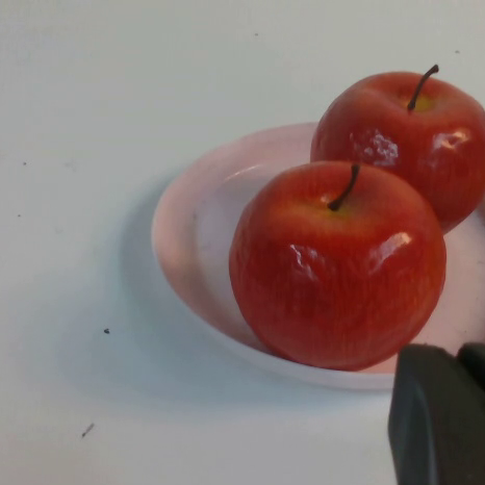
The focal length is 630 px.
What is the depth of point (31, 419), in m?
0.252
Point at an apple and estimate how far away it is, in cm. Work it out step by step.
Position in the image: (338, 250)
Opposite edges: (230, 247), (442, 282)
Span in pixels = √((442 − 230)² + (282 − 247)²) = 215 px
Physical span ≈ 7.9 cm
Depth = focal length × physical span / span in pixels = 630 × 7.9 / 215 = 23.1 cm
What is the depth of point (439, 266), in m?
0.228
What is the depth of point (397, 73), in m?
0.290
